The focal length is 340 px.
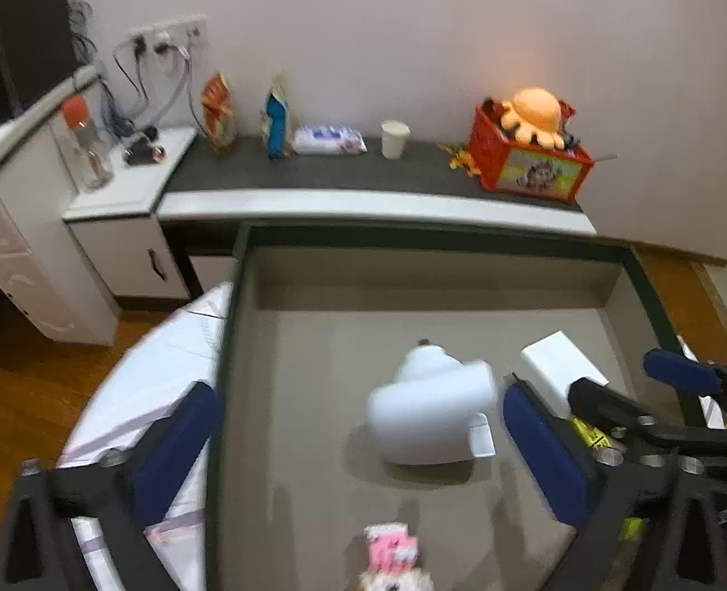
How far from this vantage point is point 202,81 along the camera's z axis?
2.495ft

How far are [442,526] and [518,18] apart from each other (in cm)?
107.5

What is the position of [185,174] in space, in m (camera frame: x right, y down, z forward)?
(-0.470, -0.317, 0.784)

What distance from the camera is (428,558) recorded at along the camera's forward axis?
0.444 feet

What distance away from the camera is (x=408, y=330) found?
214 mm

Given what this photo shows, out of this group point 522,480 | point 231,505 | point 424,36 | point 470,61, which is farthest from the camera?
point 470,61

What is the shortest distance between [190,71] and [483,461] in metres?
1.067

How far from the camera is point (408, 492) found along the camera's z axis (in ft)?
0.515

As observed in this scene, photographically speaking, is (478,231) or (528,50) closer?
(478,231)

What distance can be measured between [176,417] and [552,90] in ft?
3.884

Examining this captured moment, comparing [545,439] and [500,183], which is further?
[500,183]

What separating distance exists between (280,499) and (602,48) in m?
1.277

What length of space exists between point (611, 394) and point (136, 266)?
3.362ft

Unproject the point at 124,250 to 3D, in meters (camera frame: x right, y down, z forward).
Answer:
(-0.635, -0.116, 0.751)

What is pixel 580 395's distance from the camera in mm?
129

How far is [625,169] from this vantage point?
103.5 cm

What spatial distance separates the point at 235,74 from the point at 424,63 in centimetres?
52.7

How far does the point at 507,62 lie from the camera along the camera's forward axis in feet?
2.489

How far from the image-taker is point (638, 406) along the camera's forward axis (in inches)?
4.02

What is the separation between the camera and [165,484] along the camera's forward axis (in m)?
0.068

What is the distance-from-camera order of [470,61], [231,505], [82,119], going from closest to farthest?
[231,505]
[82,119]
[470,61]

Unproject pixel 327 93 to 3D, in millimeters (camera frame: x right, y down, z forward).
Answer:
(-100, -567, 844)
